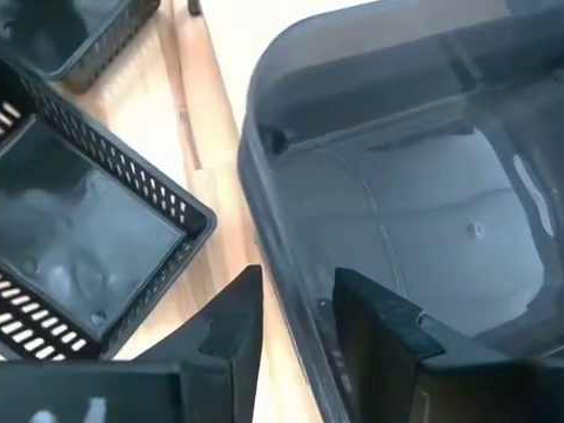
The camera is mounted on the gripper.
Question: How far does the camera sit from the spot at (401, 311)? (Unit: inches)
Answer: Close to 3.0 inches.

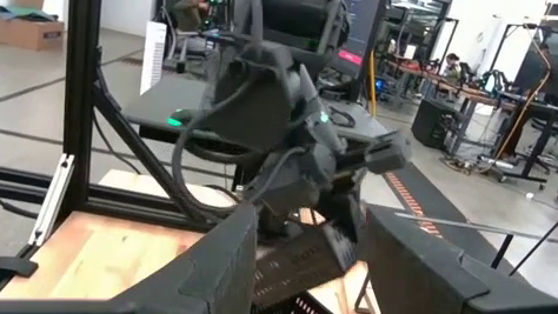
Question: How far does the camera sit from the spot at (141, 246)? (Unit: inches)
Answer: Close to 25.0 inches.

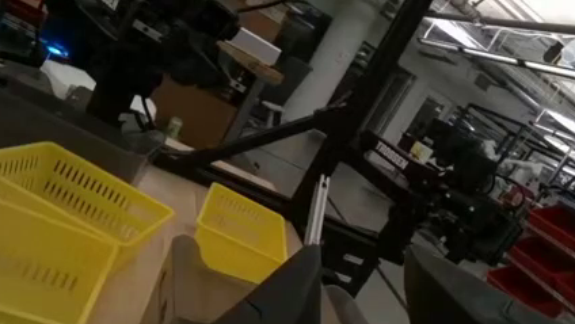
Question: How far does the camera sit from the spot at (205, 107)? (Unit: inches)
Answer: Close to 98.3 inches.

